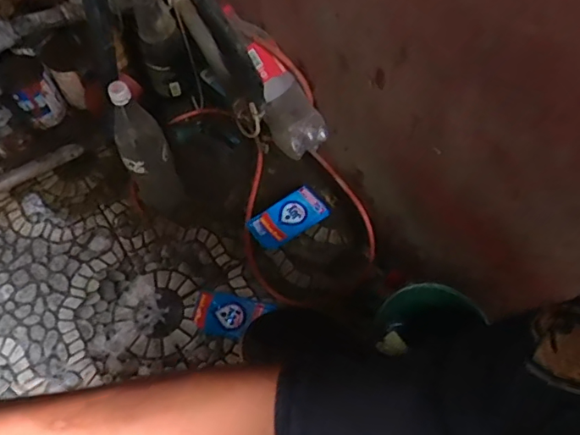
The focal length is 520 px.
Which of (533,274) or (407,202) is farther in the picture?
(407,202)

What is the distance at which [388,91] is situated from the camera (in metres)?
0.712

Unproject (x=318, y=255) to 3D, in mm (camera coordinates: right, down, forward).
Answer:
(56, 73, 1004)

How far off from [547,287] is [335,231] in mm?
465

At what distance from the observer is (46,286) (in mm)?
983

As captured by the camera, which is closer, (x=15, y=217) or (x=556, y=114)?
(x=556, y=114)

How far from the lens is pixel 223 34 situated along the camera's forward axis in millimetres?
705

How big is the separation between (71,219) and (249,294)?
40.4cm

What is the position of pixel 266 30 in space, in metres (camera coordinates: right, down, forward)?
(-0.043, -0.344, 0.949)

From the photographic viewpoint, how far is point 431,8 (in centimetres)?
55.4

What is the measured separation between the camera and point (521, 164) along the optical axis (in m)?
0.559

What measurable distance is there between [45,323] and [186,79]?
562 mm

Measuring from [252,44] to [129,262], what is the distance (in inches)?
18.54

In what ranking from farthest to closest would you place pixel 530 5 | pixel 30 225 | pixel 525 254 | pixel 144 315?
pixel 30 225 → pixel 144 315 → pixel 525 254 → pixel 530 5

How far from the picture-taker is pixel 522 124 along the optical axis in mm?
525

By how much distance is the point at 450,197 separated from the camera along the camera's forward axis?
0.719 metres

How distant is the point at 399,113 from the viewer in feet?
2.347

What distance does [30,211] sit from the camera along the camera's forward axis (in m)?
1.065

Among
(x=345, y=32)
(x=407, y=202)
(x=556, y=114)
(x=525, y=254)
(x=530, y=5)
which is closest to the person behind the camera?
(x=530, y=5)

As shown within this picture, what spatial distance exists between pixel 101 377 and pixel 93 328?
0.299 feet

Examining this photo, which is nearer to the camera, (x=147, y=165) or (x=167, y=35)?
(x=147, y=165)

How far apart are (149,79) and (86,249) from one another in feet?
1.274

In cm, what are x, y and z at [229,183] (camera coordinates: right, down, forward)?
(-12.8, -7.2, 108.6)
